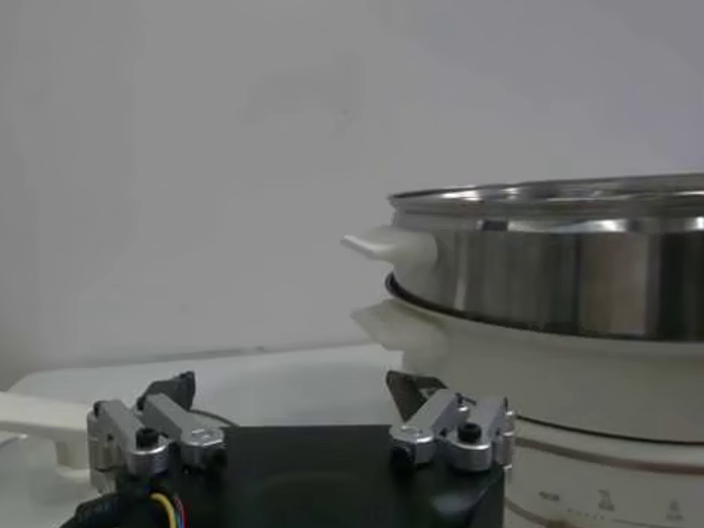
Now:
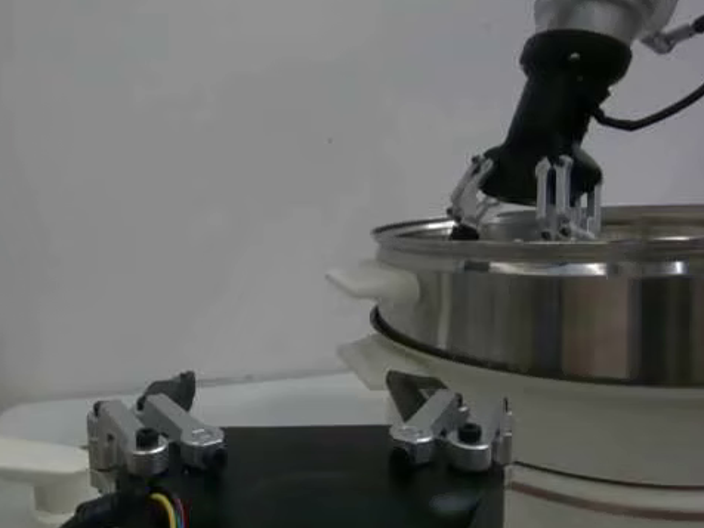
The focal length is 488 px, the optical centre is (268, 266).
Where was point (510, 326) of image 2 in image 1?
[528, 284]
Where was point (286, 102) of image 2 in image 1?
[301, 72]
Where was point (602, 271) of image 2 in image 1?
[622, 227]
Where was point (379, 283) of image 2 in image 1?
[396, 244]
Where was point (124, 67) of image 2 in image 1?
[140, 36]
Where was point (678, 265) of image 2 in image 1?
[700, 220]
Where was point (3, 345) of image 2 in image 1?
[22, 314]
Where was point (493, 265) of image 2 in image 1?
[511, 224]
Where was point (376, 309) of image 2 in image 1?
[391, 275]
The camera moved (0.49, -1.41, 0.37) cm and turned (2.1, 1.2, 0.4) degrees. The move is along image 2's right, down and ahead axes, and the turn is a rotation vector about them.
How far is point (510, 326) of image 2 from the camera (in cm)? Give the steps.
Match in image 1: (528, 284)
Lens distortion: small
Without the rotation = (528, 284) rotated by (-2.1, -1.2, -0.4) degrees = (516, 300)
Parallax in y = 300 - 326 = -26 px
Pixels from centre = 300 - 266 = 34 px
Depth = (focal length * move down - pixels from centre * move ahead) / parallax = (488 * (-1.41) - 34 * 0.37) / (-26) = (-688.08 - 12.58) / (-26) = -700.66 / (-26) = 26.9 cm
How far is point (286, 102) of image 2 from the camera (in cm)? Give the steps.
Match in image 1: (301, 72)
Lens distortion: small
Without the rotation = (301, 72) rotated by (-2.1, -1.2, -0.4) degrees = (289, 92)
Parallax in y = 92 - 102 = -10 px
Pixels from centre = 92 - 266 = -174 px
Depth = (focal length * move down - pixels from centre * move ahead) / parallax = (488 * (-1.41) - (-174) * 0.37) / (-10) = (-688.08 - (-64.38)) / (-10) = -623.7 / (-10) = 62.4 cm
